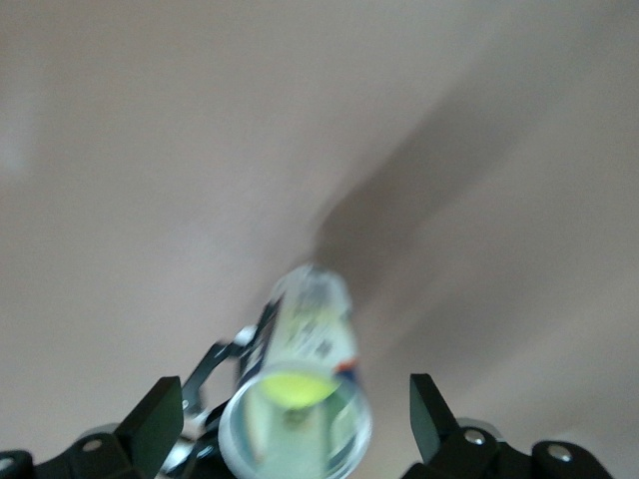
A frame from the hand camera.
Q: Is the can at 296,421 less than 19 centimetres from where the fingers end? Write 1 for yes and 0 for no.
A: 1
